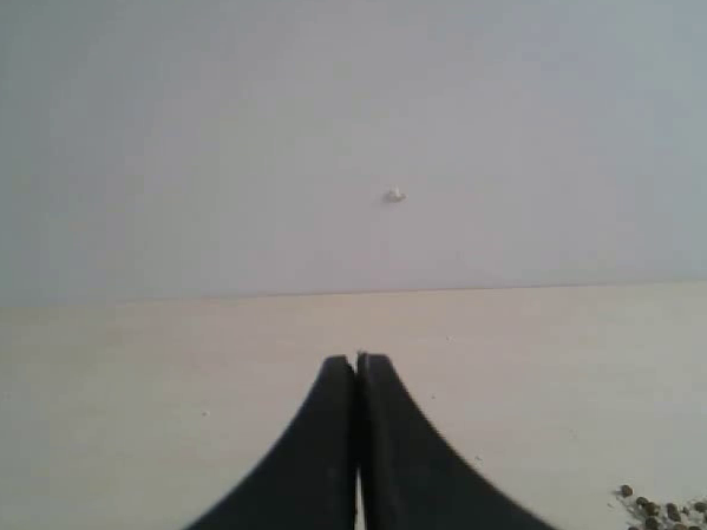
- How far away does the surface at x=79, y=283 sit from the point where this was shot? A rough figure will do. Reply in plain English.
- The camera depth at the surface at x=79, y=283 is 658 mm.
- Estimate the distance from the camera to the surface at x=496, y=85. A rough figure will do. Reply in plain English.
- The z-distance from the camera to the surface at x=496, y=85 is 629 mm.
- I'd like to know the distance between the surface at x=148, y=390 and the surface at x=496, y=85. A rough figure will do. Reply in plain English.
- The surface at x=148, y=390 and the surface at x=496, y=85 sit about 468 mm from each other.
